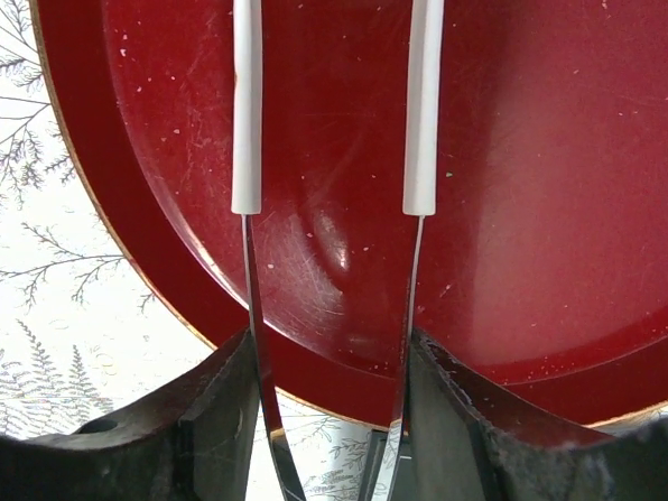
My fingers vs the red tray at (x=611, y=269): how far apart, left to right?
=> 11.5 cm to the right, roughly.
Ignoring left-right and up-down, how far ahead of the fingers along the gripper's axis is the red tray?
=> Something like 4.7 cm.
